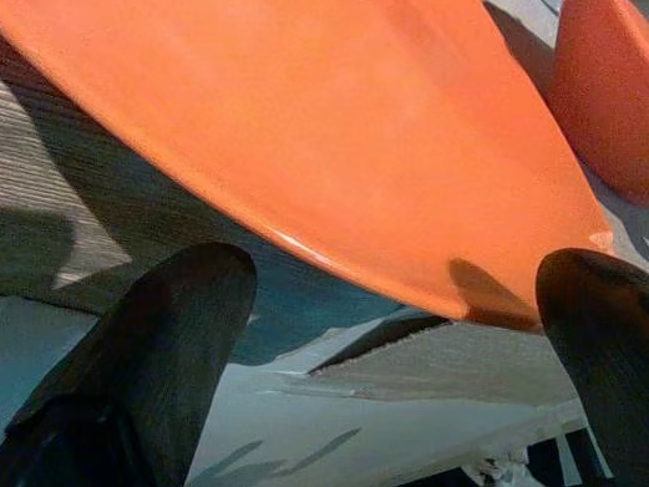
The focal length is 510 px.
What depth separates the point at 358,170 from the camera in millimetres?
122

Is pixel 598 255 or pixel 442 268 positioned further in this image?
pixel 442 268

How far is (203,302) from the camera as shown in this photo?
0.08 meters

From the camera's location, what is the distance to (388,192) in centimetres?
12.4

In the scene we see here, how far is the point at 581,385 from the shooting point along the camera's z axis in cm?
8.7

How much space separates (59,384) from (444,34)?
198 millimetres

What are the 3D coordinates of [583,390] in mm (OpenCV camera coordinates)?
(45, 25, 86)

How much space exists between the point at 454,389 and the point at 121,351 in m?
0.34

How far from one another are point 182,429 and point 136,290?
0.83 inches

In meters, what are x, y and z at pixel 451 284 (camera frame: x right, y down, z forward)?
(0.027, 0.009, 0.108)

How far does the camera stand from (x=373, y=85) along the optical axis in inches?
5.97

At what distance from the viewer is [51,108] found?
0.08m

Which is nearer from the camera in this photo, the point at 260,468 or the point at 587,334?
the point at 587,334

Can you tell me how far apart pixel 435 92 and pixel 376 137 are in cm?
5.5

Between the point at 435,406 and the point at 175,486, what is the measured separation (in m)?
0.39

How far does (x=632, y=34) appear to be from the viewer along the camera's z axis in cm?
18.0

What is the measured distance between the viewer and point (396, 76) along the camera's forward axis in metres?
0.17

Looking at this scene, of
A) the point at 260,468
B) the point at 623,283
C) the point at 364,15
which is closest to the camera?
the point at 623,283

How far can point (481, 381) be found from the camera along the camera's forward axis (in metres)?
0.35

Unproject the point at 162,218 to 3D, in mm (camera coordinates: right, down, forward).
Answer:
(-35, -6, 112)

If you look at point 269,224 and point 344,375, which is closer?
point 269,224

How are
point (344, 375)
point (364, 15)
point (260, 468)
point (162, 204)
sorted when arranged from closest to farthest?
point (162, 204)
point (364, 15)
point (344, 375)
point (260, 468)

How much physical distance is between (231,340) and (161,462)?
31 millimetres
